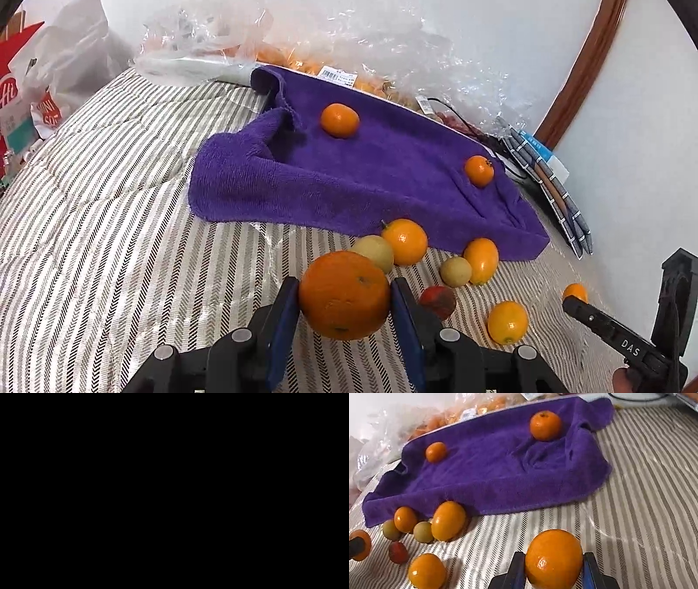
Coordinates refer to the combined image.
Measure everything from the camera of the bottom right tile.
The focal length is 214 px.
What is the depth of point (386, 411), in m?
0.327
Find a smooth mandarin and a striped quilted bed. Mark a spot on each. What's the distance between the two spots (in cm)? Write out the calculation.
Smooth mandarin: pixel (554, 566), depth ~ 10.1 cm
Striped quilted bed: pixel (688, 528), depth ~ 14.5 cm
Gap in the image plane ~ 10.8 cm
Depth gap = 14.5 - 10.1 = 4.4 cm
Total distance = sqrt(gap in the image plane**2 + depth gap**2) = sqrt(10.8**2 + 4.4**2) = 11.7 cm
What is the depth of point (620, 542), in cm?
15.3
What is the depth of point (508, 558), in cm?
16.5
